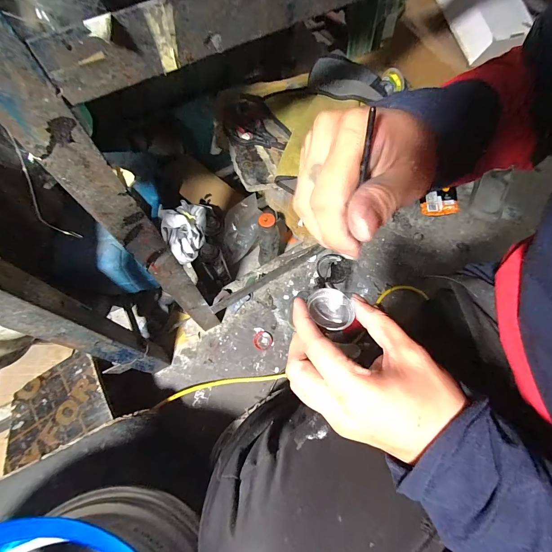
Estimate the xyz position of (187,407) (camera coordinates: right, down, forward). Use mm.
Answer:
(-214, 317, 698)

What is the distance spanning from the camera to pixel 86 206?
0.299 meters

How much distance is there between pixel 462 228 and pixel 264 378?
75.4cm

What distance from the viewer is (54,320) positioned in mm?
374

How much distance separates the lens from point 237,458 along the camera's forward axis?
0.749 feet

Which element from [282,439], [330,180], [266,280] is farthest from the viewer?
[266,280]

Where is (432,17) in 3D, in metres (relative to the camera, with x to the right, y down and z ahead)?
(0.306, -0.506, 0.566)

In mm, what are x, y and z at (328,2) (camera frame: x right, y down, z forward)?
(49, -252, 266)

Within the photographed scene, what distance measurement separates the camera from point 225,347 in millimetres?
760

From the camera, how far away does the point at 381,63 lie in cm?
66.4

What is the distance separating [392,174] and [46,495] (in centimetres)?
68.8

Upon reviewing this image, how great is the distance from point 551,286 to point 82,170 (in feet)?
1.416

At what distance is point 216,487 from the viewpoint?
0.220m

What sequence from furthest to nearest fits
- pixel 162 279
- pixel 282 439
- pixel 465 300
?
pixel 162 279, pixel 465 300, pixel 282 439

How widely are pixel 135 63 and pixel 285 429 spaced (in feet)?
1.046

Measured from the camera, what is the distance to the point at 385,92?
0.582 meters

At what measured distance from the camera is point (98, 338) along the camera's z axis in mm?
465

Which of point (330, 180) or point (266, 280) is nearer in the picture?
point (330, 180)

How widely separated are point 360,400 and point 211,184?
762 mm

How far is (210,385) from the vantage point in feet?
2.352

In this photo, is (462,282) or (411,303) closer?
(462,282)

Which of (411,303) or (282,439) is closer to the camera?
(282,439)

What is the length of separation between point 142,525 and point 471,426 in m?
0.479
